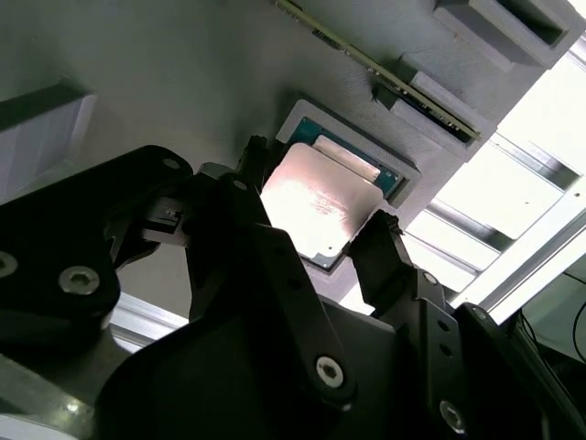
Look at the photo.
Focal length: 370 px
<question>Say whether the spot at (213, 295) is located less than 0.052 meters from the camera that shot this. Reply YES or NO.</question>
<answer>NO.</answer>
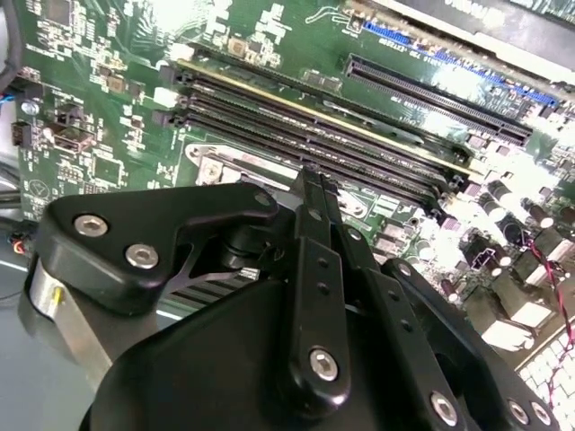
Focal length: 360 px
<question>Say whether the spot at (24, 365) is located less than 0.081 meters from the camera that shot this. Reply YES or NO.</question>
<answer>NO.</answer>
